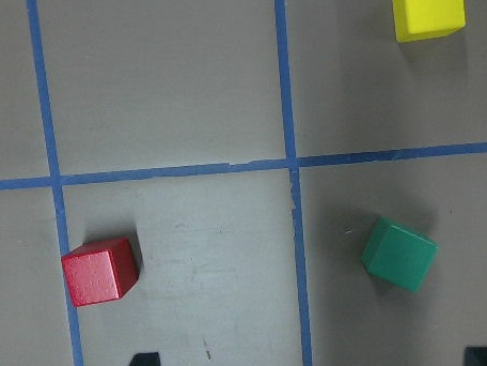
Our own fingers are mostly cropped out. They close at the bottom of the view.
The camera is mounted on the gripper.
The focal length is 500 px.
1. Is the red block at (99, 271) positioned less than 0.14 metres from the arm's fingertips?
No.
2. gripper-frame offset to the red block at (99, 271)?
Left by 0.171 metres / down by 0.057 metres / forward by 0.289 metres.
